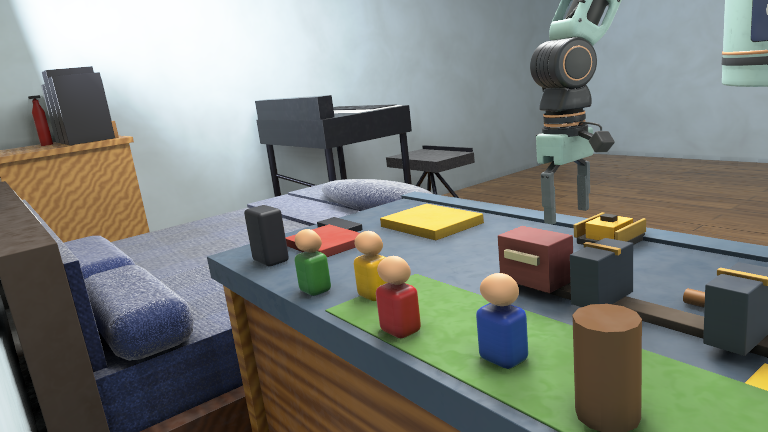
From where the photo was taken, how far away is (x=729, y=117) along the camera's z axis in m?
5.08

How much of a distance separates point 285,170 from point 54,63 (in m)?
1.60

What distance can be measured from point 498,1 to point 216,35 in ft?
9.30

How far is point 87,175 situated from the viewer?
111.00 inches

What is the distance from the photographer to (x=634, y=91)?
5.73 m

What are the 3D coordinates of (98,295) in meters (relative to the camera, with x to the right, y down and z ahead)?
(-0.831, 0.231, 1.614)

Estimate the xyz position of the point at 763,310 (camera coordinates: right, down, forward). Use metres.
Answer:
(0.486, 0.121, 0.711)

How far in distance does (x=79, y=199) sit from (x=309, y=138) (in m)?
1.28

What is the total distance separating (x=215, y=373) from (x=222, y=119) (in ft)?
8.41

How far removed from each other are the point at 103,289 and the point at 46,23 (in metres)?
2.25

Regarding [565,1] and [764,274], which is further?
[565,1]

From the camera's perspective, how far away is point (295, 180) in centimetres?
394.0

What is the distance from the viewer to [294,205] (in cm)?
298.5

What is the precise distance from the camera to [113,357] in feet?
4.96

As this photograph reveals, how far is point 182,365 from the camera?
1531mm

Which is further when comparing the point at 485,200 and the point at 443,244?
the point at 485,200

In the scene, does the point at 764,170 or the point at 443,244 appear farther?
the point at 764,170

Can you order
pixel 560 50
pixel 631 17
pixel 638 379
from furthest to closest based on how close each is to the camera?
pixel 631 17 > pixel 560 50 > pixel 638 379

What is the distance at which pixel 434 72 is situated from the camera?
491.5 cm

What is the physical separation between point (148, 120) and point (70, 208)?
3.051 feet

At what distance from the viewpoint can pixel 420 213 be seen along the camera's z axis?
1.50 metres

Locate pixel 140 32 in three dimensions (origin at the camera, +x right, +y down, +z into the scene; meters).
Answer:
(-1.504, -1.133, 3.427)

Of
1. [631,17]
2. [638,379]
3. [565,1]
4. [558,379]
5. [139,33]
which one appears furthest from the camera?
[631,17]
